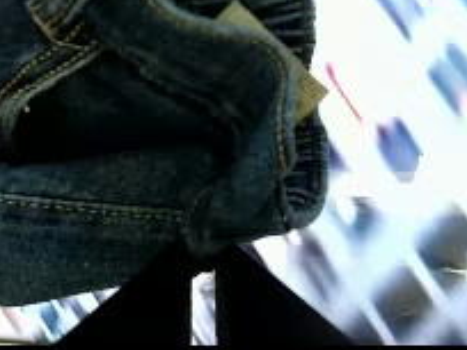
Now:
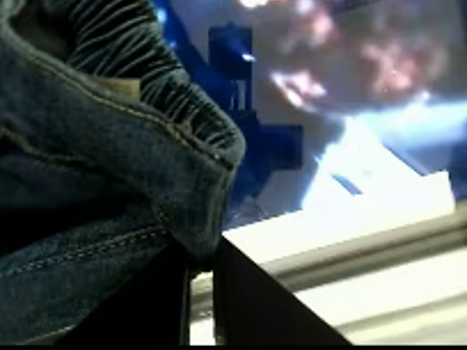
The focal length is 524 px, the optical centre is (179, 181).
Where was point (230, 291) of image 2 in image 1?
on the gripper
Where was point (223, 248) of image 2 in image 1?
on the gripper
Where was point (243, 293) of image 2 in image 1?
on the gripper
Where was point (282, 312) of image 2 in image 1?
on the gripper
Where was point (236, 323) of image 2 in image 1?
on the gripper
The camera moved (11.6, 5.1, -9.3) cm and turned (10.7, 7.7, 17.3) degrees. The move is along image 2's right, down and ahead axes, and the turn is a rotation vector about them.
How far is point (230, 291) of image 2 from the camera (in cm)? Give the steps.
Match in image 1: it moves with the camera, so can't triangulate
Estimated depth ≈ 12.5 cm
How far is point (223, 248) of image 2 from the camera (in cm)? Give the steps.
Match in image 1: it moves with the camera, so can't triangulate
Estimated depth ≈ 15.0 cm
